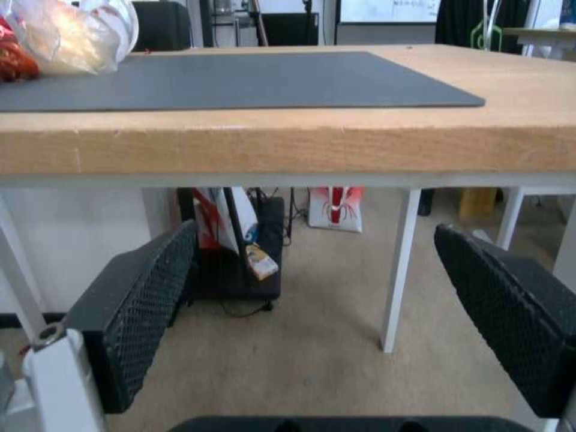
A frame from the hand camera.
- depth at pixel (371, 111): 6 inches
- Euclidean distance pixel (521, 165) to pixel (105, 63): 15 inches
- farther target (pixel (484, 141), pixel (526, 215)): Pixel (526, 215)
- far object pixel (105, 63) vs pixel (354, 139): Pixel (105, 63)
